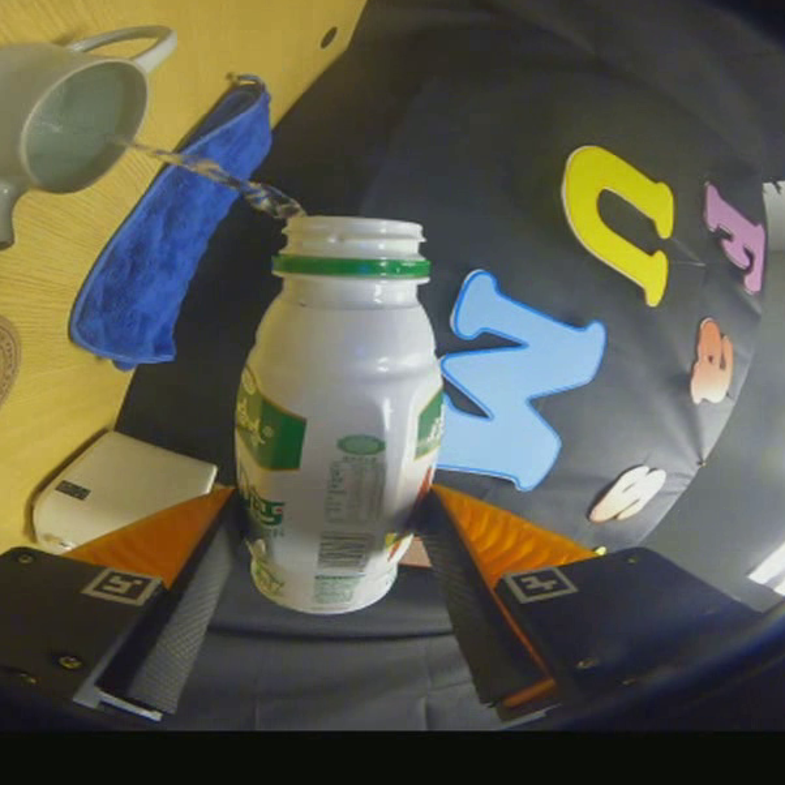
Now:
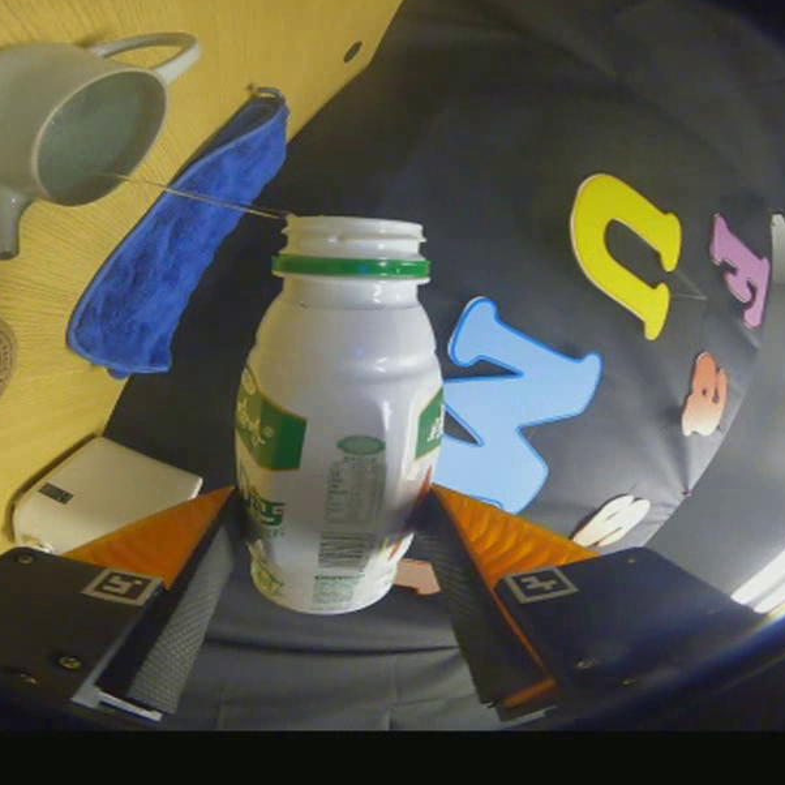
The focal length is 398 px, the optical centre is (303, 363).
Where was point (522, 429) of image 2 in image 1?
[531, 401]
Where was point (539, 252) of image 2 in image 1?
[533, 223]
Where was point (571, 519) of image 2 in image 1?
[588, 491]
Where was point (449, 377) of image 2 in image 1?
[453, 356]
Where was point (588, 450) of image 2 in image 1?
[600, 420]
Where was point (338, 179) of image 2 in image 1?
[327, 161]
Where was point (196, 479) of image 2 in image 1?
[211, 468]
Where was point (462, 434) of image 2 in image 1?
[472, 409]
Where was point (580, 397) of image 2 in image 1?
[588, 366]
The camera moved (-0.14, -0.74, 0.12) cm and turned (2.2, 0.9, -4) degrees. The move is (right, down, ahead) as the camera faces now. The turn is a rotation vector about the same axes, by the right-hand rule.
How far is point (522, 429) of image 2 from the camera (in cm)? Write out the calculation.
Match in image 1: (531, 401)
Lens distortion: too large to triangulate
Estimated depth ≈ 51.8 cm
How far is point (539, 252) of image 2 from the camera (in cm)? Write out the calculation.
Match in image 1: (533, 223)
Lens distortion: too large to triangulate
Estimated depth ≈ 48.0 cm
